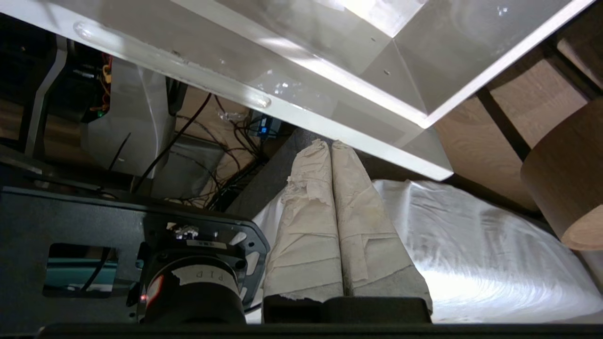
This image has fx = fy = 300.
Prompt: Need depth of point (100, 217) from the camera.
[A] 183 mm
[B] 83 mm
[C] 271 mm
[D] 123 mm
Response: [C]

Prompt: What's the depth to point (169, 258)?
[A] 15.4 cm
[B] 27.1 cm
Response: [B]

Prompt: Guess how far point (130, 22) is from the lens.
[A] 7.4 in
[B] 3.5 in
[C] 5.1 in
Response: [A]

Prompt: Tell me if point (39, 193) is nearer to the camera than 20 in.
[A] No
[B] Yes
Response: [B]

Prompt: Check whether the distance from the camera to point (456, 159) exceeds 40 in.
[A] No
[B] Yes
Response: [B]

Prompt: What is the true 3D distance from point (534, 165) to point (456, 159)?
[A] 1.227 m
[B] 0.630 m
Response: [B]

